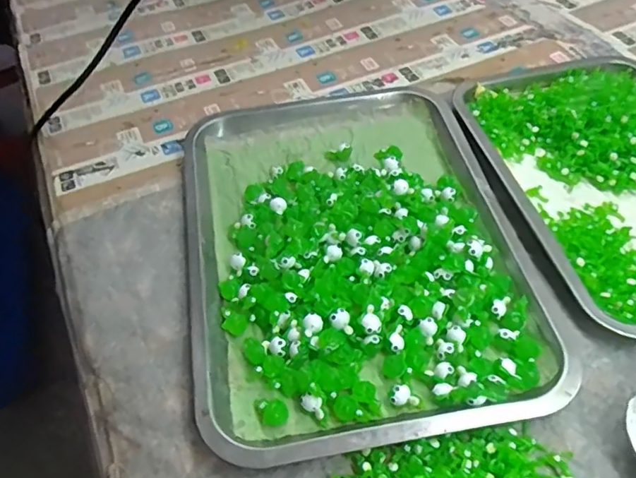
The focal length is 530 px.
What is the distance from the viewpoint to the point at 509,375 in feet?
1.182

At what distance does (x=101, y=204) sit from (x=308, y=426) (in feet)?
0.939

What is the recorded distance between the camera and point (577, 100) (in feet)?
1.660

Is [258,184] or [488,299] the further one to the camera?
[258,184]

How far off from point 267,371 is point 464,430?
0.449 ft

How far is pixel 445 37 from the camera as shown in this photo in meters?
0.645

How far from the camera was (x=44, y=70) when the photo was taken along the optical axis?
0.626 metres

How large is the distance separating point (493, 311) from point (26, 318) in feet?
4.167

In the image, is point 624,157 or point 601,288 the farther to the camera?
point 624,157

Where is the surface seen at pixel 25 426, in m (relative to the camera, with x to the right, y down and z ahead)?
(-0.620, 0.396, 1.093)

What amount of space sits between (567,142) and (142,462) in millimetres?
445

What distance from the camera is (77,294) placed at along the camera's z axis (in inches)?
17.05

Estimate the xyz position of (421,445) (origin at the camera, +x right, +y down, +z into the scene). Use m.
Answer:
(0.066, 0.131, 0.334)

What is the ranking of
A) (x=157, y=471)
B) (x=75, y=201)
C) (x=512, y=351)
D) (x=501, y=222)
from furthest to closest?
(x=75, y=201), (x=501, y=222), (x=512, y=351), (x=157, y=471)

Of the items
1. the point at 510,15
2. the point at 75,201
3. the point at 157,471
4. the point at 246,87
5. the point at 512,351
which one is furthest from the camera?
the point at 510,15

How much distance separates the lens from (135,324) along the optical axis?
40.4 centimetres

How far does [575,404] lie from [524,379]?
0.038m

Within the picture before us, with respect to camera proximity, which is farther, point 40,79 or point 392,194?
point 40,79

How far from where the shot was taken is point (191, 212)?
461 millimetres

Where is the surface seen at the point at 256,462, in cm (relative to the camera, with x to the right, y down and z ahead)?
(-3.8, 13.8, 32.0)

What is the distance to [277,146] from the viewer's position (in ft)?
1.734

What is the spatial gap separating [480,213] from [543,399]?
0.552 feet

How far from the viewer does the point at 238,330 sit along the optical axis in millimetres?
399
